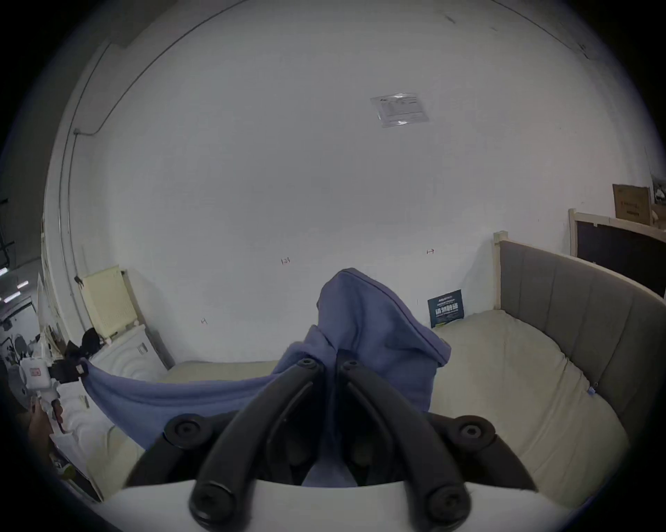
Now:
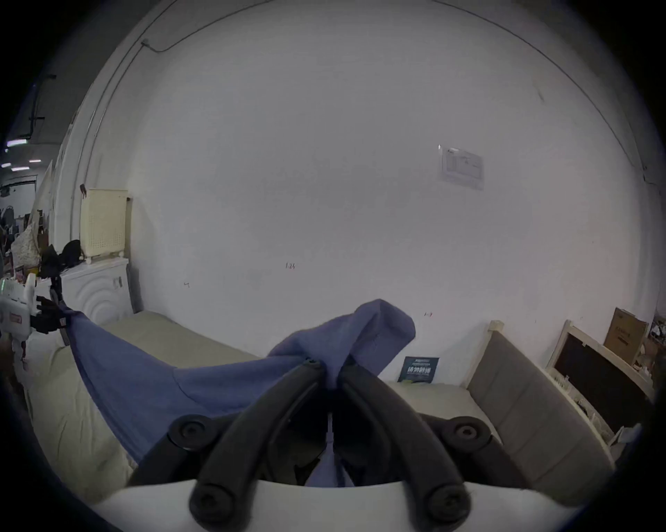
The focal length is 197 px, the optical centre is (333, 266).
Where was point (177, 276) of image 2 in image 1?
[192, 318]
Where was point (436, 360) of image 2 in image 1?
[458, 292]
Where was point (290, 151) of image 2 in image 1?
[242, 163]
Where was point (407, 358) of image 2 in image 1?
[430, 302]
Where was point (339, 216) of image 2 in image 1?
[307, 198]
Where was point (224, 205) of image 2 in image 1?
[206, 235]
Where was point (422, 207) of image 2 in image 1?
[378, 156]
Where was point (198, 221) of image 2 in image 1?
[190, 260]
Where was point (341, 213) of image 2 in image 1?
[308, 194]
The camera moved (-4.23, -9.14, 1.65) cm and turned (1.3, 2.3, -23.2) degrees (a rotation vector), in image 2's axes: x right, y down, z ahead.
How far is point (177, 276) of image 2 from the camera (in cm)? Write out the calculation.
Same point in image 1: (192, 318)
Lens distortion: too large to triangulate
Estimated depth ≈ 92.6 cm
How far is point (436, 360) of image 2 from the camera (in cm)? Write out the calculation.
Same point in image 1: (458, 292)
Lens distortion: too large to triangulate
Estimated depth ≈ 79.7 cm
